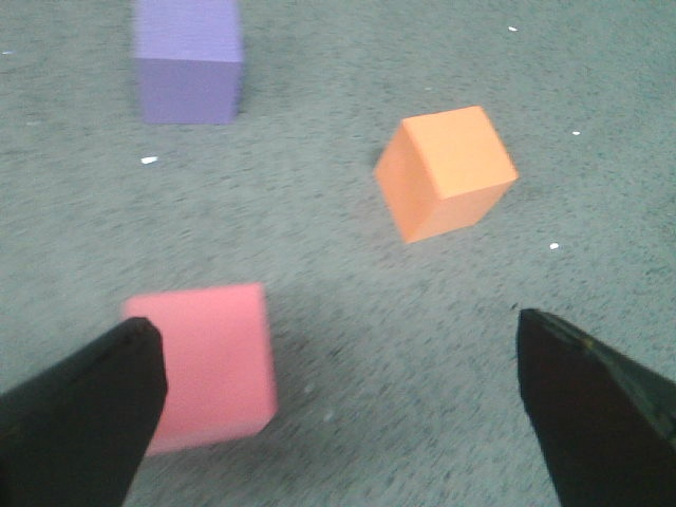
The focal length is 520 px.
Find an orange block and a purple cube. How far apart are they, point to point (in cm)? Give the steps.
Orange block: pixel (445, 169), depth ≈ 31.6 cm
Purple cube: pixel (188, 58), depth ≈ 30.8 cm
Difference in the image plane ≈ 16.7 cm
Depth difference = 31.6 - 30.8 = 0.8 cm
Straight-line distance = √(difference in the image plane² + depth difference²) = √(16.7² + 0.8²) = 16.7 cm
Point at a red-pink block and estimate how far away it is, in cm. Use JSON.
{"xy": [222, 396], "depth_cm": 22.3}
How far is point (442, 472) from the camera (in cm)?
29.1
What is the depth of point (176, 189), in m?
0.332
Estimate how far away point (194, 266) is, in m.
0.310
